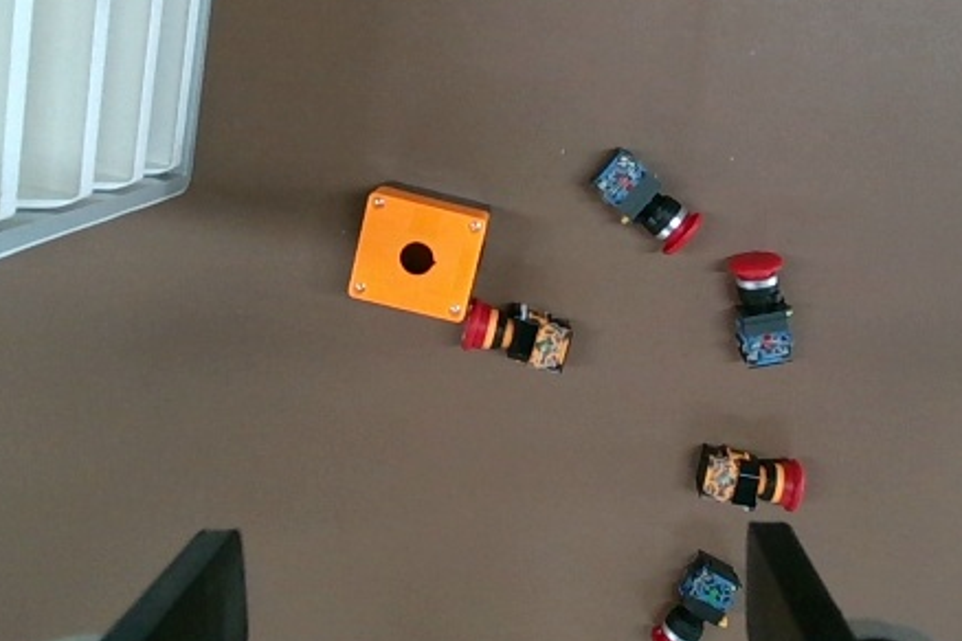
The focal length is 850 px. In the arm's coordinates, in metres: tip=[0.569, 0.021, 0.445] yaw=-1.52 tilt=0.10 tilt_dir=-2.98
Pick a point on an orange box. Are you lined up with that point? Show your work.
Orange box: at (422, 240)
Where the gripper would land: (531, 191)
Error right in the image ≈ -0.070 m
Error up in the image ≈ -0.022 m
Image right, in the arm's axes = (cos(yaw), sin(yaw)) = (cos(-1.52), sin(-1.52)) = (0.051, -0.999)
Image up, in the arm's axes = (-sin(yaw), cos(yaw)) = (0.999, 0.051)
Move = error right × image right + error up × image up = -0.070 × (0.051, -0.999) + (-0.022) × (0.999, 0.051) = (-0.026, 0.069) m
New position = tip + move = (0.569, 0.021) + (-0.026, 0.069) = (0.543, 0.090) m
Length of the move = √((-0.026)² + 0.069²) = 0.074 m
Lined up (within 0.02 m)? 0.074 ≥ 0.02, so no
